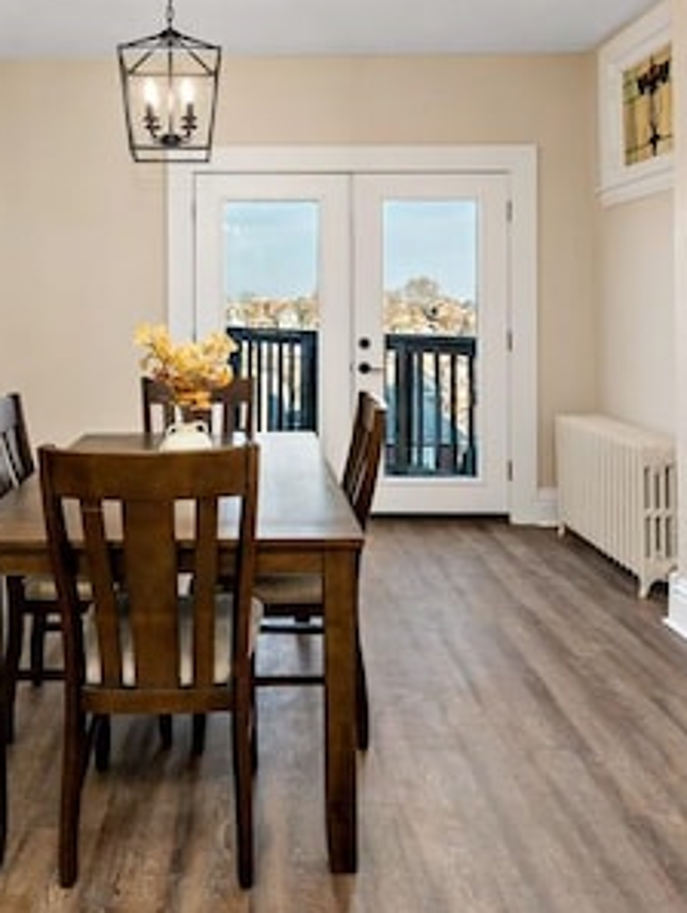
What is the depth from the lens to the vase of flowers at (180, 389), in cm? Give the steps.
Opposite edges: (163, 324), (163, 447)
True span parallel to the image plane ≈ 34.3 cm
Span in the image = 447 − 324 = 123 px
Focal length ≈ 1000 px
Distance = focal length × true span / span in the image = 1000 × 34.3 / 123 = 278.9 cm
